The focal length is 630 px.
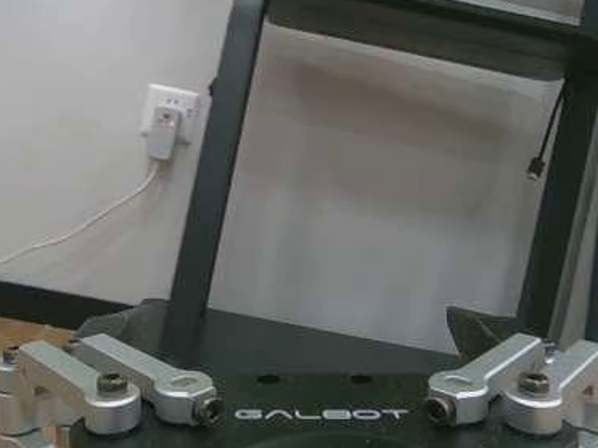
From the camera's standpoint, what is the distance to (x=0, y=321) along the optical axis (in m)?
1.04

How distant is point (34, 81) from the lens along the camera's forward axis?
39.93 inches

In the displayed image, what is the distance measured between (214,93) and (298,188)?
13.04 inches

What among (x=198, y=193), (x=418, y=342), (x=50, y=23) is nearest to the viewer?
(x=198, y=193)

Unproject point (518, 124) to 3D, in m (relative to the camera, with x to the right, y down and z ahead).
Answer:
(0.382, -0.175, 1.105)

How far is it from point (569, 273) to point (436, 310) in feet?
0.76

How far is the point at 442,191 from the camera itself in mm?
1109

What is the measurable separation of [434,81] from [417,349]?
18.06 inches

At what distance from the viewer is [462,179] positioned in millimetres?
1109

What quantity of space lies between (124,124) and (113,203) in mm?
135

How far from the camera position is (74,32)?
39.74 inches

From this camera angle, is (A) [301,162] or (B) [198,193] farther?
(A) [301,162]

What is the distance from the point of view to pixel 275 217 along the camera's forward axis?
1087 mm

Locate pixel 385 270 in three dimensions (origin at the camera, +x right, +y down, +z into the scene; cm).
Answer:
(14.9, 8.0, 111.8)

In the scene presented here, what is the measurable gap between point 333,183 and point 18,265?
21.86 inches

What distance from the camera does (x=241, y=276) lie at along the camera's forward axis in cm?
109.4

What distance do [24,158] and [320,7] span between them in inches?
22.06

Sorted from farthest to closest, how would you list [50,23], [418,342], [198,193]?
[418,342], [50,23], [198,193]

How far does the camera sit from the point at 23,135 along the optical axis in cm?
102.5

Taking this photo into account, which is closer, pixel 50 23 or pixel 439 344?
pixel 50 23

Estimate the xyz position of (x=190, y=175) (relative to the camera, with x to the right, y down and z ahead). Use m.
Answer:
(-0.185, -0.083, 1.059)

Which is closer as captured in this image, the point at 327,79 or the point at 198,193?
the point at 198,193

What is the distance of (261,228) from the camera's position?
108.7 cm
